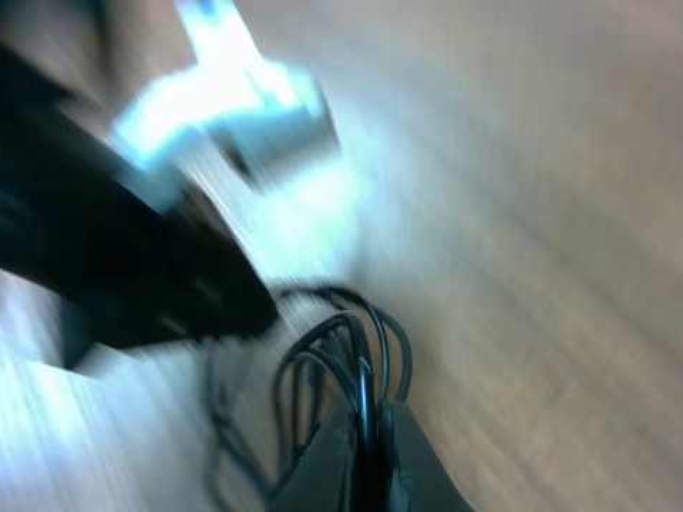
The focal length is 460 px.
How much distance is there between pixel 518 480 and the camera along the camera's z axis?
0.228m

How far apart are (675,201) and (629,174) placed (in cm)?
3.1

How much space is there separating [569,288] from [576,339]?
0.030 metres

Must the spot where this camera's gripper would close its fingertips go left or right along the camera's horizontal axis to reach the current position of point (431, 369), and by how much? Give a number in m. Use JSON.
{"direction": "right", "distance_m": 0.045}

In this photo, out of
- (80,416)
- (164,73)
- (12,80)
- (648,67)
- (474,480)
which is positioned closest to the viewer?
(12,80)

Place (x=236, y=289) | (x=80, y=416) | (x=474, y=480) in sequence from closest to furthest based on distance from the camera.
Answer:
(x=236, y=289) → (x=474, y=480) → (x=80, y=416)

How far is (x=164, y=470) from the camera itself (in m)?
0.264

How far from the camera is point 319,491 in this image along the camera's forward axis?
0.060 meters

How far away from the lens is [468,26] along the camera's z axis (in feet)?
1.146

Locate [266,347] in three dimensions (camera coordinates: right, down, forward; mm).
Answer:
(-44, 55, 279)

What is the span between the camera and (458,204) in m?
0.293

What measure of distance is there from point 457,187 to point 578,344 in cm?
12.1

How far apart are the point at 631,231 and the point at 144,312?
0.265 metres

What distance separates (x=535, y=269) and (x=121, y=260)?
0.218m

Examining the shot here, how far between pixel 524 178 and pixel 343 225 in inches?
4.77

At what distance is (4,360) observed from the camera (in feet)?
1.014

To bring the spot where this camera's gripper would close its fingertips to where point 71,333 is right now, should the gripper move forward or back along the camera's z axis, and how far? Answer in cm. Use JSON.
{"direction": "forward", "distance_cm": 6.1}

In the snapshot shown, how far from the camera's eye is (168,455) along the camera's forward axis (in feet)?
0.874

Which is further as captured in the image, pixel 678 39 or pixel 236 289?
pixel 678 39

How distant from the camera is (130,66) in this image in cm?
39.5

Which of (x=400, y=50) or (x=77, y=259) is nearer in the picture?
(x=77, y=259)

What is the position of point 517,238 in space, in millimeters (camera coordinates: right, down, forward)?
(108, -11, 277)

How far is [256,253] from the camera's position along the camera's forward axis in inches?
12.02

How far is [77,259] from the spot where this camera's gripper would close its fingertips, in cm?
11.3

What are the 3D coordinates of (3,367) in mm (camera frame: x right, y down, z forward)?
(-214, 71, 307)

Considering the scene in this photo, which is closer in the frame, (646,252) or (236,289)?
(236,289)

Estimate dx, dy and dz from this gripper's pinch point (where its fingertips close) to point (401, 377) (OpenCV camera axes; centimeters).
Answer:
(2.8, 3.4, 16.3)
